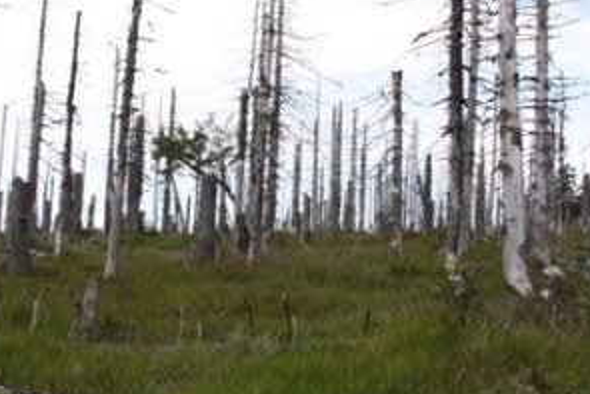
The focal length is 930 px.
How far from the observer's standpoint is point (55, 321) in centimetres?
1425

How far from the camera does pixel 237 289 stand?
18.9 metres

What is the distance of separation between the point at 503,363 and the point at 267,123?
67.2ft

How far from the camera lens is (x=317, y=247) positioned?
114ft

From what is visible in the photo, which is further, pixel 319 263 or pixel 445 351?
pixel 319 263

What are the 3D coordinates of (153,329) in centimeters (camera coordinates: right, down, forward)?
(-222, 206, 1454)

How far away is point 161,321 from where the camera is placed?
15.4 metres

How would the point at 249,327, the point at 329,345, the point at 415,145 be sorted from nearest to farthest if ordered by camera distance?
the point at 329,345 → the point at 249,327 → the point at 415,145

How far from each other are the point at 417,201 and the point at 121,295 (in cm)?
6025

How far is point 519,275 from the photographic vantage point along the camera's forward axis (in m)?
14.6

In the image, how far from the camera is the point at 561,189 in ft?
154

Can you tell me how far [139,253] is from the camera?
3163cm

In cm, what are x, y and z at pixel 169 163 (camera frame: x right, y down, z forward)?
(-461, -124, 3383)

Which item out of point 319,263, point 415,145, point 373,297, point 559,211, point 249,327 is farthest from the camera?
point 415,145

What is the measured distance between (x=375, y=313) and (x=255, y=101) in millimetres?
16730

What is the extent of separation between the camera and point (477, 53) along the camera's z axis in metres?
27.1

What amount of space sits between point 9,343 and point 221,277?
1050cm

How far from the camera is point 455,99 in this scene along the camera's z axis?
24.0 meters

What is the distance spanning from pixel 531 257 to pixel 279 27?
18630mm

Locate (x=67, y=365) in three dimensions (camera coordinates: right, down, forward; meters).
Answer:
(-2.53, 1.87, 10.32)

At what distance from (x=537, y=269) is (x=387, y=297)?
4.91 meters

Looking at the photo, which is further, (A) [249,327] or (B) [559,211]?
(B) [559,211]

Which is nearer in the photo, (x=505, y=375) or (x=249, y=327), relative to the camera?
(x=505, y=375)
